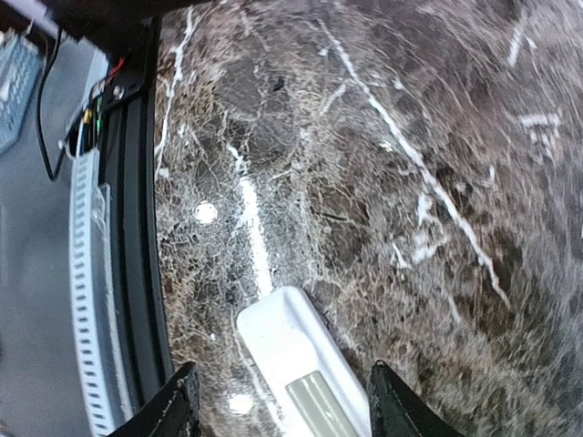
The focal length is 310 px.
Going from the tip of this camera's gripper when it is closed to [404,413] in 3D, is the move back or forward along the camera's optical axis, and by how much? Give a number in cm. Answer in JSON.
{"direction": "back", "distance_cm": 3.2}

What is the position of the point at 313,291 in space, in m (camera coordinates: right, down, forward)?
(0.020, 0.047, 0.196)

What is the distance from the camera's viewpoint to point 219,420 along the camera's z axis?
19.3 cm

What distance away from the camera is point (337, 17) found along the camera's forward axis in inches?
9.52

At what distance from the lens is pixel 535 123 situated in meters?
0.169

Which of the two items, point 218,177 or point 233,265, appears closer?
point 233,265

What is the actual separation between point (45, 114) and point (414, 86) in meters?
0.512

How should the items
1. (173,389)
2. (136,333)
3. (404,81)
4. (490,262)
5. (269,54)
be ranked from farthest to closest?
(269,54) > (136,333) > (404,81) > (490,262) > (173,389)

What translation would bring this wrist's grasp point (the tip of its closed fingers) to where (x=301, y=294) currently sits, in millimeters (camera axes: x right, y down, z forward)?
(11, -6, 92)

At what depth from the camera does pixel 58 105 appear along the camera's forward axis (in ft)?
1.197

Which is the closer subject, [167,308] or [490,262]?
[490,262]

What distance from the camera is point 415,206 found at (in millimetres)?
187

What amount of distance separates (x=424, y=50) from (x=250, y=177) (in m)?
0.175

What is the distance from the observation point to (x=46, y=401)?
0.824 ft

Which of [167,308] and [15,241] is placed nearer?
[167,308]

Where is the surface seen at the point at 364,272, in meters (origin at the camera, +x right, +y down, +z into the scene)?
(0.051, 0.033, 0.189)

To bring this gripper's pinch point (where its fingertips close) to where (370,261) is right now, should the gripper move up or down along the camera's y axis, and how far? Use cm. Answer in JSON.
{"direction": "up", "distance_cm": 2.5}

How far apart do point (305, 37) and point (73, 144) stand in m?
0.298

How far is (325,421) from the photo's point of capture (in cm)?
15.5

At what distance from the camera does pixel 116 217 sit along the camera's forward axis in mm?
265

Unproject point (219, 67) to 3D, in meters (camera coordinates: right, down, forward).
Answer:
(-0.060, -0.144, 0.269)

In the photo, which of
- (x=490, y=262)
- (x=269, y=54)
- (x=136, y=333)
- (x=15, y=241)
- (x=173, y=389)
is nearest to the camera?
(x=173, y=389)

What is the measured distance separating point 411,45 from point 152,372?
1.115 ft

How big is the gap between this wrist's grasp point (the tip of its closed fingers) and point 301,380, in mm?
86

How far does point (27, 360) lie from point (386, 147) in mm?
462

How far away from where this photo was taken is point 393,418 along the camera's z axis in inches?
2.68

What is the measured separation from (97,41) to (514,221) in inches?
17.11
